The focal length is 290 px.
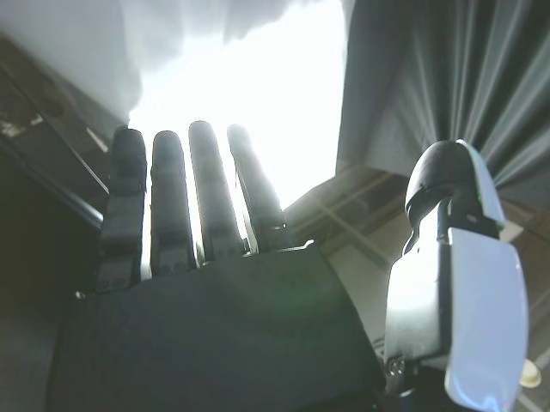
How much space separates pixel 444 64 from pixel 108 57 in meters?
0.563

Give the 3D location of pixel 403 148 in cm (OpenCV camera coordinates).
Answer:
(27.9, -18.3, 66.6)

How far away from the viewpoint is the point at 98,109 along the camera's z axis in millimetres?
403

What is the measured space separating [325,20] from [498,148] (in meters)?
0.396

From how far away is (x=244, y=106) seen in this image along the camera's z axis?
0.501 metres

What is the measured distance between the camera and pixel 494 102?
0.502 metres

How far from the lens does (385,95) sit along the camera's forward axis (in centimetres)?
61.2

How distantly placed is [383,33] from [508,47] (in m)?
0.210

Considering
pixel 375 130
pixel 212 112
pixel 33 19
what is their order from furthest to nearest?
pixel 375 130 > pixel 212 112 > pixel 33 19

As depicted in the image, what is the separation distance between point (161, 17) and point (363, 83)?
0.395 m

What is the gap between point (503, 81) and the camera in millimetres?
480

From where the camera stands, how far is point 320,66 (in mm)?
528

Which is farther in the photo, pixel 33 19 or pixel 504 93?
pixel 504 93

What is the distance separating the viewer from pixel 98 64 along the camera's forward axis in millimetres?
373

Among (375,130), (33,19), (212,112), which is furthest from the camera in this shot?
(375,130)

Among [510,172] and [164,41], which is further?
[510,172]

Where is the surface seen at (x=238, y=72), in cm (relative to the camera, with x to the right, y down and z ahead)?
(-7.4, -25.1, 46.3)

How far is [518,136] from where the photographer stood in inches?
19.88

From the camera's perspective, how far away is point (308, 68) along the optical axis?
51.8 centimetres

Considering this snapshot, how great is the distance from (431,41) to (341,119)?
21.3 cm

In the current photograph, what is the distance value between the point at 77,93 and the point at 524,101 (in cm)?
70.2

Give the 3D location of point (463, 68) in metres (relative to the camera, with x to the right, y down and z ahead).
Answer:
(0.327, -0.288, 0.509)
